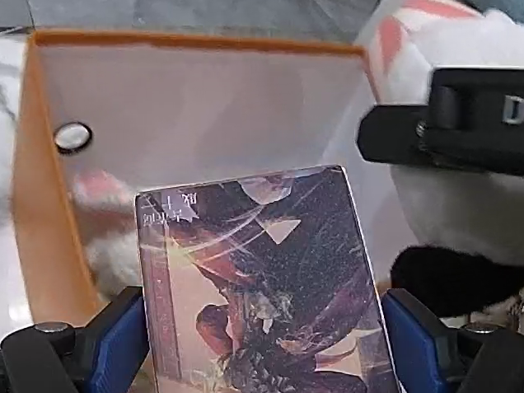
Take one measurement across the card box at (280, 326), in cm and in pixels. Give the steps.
Physical size ≈ 5.0 cm
Edge pixels: (150, 345), (380, 312)
Apparent size = √((380 − 150)² + (345 − 312)²) = 232 px
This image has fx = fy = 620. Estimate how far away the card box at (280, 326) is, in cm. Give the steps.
Distance from the camera = focal length × physical size / apparent size = 620 × 5.0 / 232 = 13.4 cm
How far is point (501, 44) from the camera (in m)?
0.179
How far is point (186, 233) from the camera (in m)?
0.139
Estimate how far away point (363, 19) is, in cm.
168.6
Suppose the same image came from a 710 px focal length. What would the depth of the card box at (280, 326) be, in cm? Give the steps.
Distance from the camera = focal length × physical size / apparent size = 710 × 5.0 / 232 = 15.3 cm
